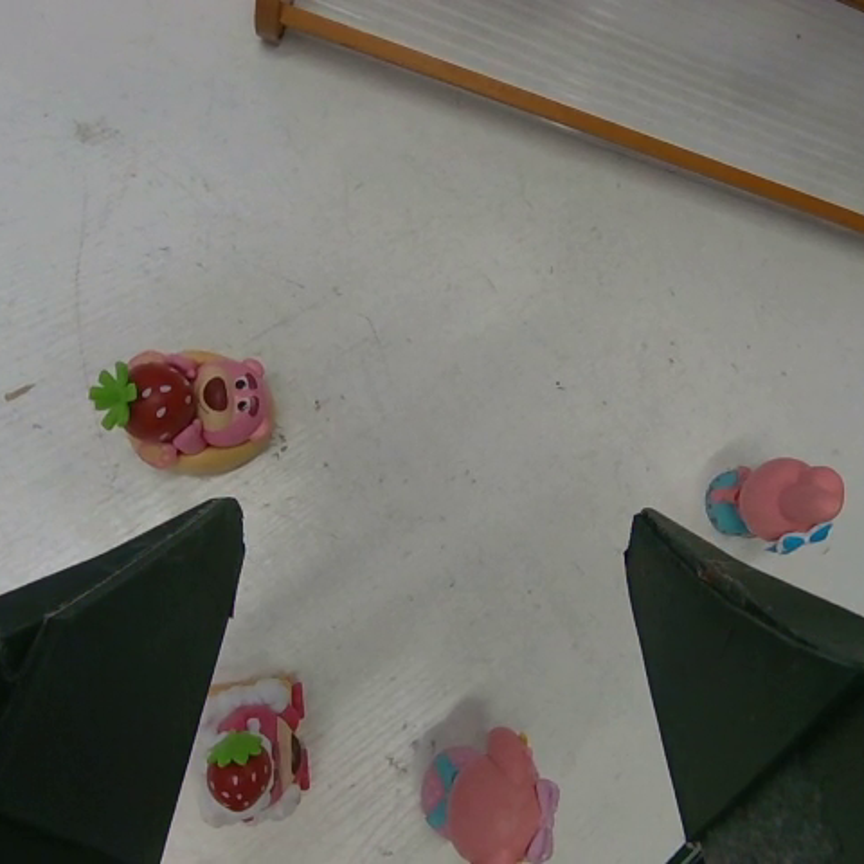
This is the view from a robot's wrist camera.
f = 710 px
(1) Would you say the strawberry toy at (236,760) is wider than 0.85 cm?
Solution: Yes
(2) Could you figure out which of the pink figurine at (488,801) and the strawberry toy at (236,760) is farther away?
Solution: For the pink figurine at (488,801) versus the strawberry toy at (236,760), the deeper object is the pink figurine.
